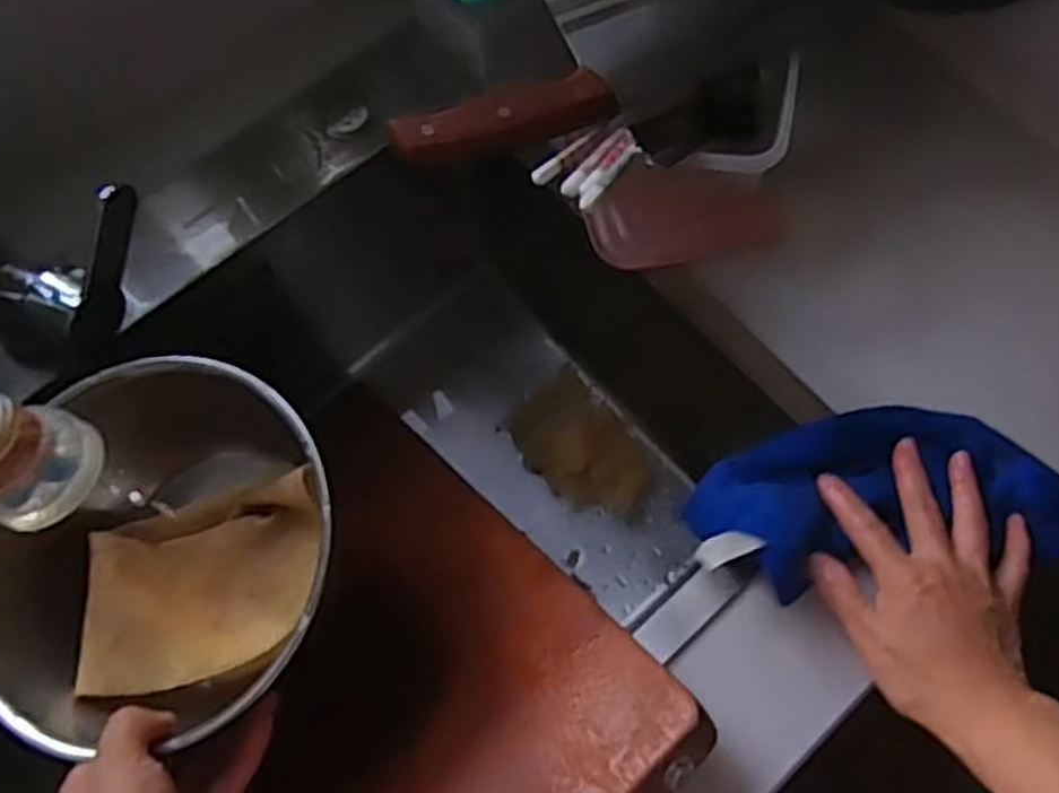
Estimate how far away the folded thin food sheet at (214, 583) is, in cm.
47.3
